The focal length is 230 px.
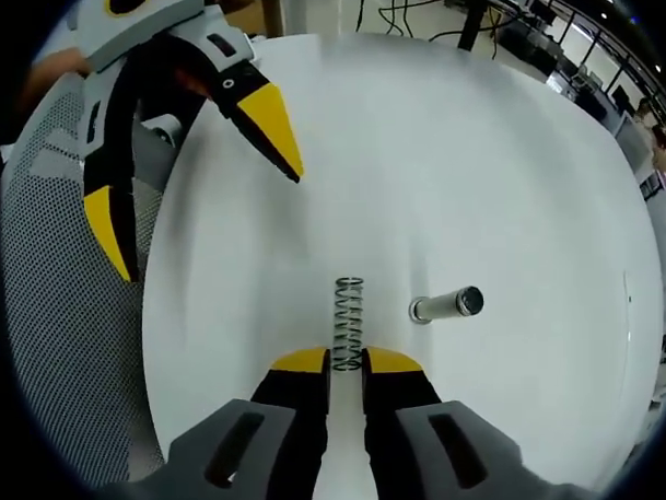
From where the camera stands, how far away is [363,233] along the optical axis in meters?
0.144

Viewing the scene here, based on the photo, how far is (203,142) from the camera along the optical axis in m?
0.180

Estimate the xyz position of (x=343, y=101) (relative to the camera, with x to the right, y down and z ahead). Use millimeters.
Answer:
(10, -142, 189)

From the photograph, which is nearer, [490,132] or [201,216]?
[201,216]

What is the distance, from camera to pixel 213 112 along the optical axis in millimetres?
196

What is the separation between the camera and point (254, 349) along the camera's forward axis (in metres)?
0.122

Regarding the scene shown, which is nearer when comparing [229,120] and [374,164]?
[374,164]

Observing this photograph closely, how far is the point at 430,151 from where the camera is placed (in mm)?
166

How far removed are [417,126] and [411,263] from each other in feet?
0.419

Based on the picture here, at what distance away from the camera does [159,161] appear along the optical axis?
168 mm

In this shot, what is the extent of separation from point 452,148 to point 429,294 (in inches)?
5.10

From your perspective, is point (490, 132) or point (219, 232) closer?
point (219, 232)

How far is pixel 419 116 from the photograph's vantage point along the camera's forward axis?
181 mm

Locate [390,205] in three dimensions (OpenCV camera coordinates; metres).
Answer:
(0.039, -0.030, 0.150)

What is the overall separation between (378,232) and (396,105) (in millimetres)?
139

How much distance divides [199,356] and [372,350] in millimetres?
109

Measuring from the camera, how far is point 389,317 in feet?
0.414
